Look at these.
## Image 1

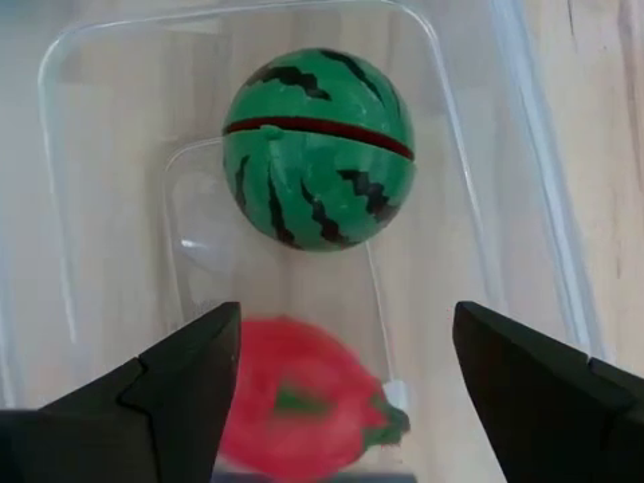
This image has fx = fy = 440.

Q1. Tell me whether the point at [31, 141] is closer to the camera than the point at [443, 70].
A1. Yes

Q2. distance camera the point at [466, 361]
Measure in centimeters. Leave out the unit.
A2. 10.1

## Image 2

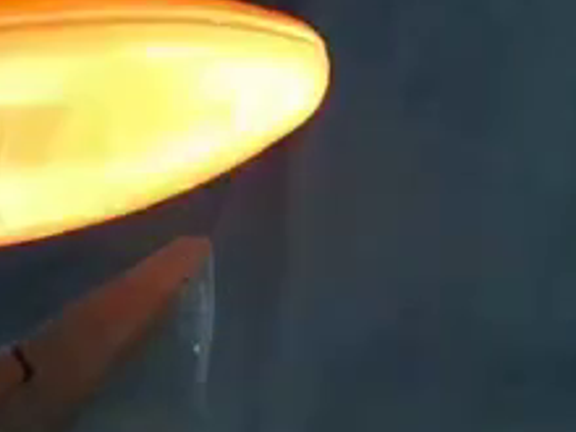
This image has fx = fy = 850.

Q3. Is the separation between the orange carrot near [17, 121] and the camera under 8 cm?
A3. No

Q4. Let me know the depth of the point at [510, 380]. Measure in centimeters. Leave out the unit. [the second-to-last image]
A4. 8.3

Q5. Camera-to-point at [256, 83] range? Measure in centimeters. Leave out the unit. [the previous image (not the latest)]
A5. 12.5

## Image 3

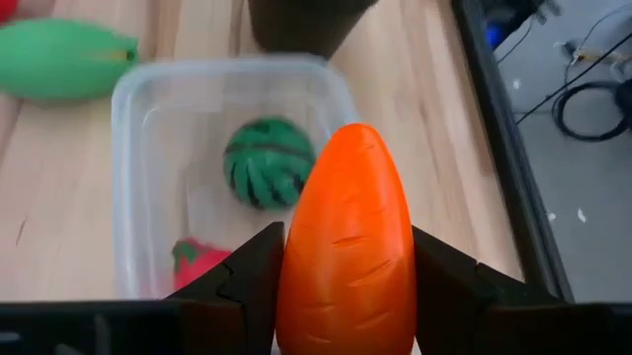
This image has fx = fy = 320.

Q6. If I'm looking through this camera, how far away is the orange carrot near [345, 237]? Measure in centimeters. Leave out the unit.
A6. 7.9

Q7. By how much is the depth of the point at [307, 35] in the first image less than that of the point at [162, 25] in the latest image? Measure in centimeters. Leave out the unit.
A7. 9.1

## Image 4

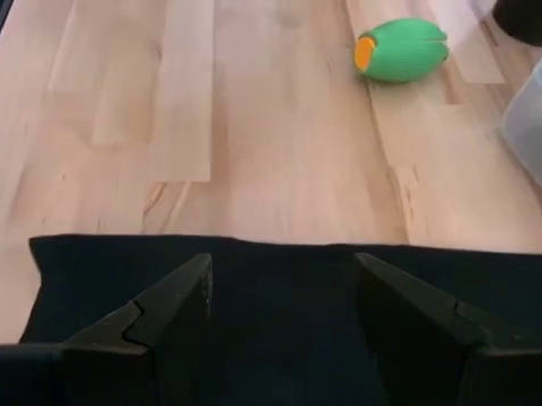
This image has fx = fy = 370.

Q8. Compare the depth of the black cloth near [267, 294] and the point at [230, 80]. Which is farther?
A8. point at [230, 80]

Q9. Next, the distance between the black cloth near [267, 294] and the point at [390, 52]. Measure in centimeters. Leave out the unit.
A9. 22.0

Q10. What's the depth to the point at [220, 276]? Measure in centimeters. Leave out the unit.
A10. 21.6

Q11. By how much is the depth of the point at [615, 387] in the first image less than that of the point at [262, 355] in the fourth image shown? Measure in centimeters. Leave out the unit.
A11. 13.5

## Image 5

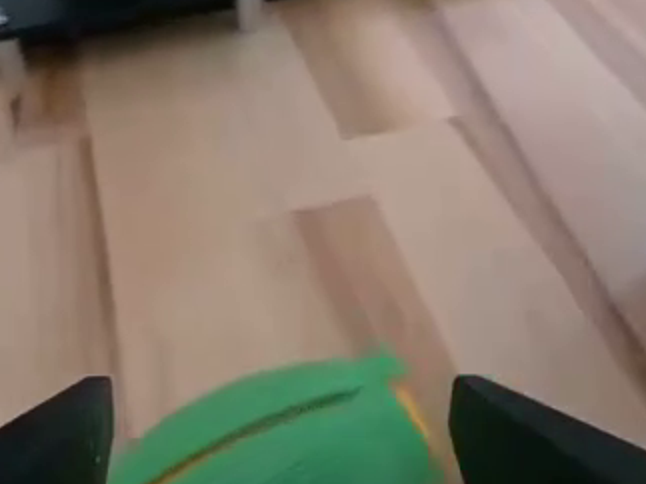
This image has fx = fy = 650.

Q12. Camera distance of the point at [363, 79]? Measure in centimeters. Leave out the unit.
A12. 27.4

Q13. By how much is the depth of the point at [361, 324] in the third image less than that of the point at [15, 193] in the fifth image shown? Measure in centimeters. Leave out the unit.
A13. 15.6

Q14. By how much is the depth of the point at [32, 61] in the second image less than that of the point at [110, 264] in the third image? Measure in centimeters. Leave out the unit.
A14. 8.2

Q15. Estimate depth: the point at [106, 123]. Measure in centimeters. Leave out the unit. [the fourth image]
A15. 28.5

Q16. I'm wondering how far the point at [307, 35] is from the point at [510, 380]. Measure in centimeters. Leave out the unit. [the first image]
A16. 15.7

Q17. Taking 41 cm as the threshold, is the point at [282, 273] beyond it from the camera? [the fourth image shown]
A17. No

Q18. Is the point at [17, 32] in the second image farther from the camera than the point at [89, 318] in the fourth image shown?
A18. No

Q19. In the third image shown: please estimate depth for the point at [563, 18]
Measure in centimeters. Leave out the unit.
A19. 204.3

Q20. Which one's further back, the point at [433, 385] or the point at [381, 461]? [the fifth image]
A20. point at [433, 385]

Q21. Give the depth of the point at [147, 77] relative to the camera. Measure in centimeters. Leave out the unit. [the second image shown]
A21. 12.3

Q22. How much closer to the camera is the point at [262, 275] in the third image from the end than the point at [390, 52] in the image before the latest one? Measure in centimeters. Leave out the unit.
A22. 23.2

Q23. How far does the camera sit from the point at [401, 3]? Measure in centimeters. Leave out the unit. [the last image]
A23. 31.1

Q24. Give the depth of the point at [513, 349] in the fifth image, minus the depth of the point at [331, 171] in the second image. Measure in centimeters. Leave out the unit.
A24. 3.2

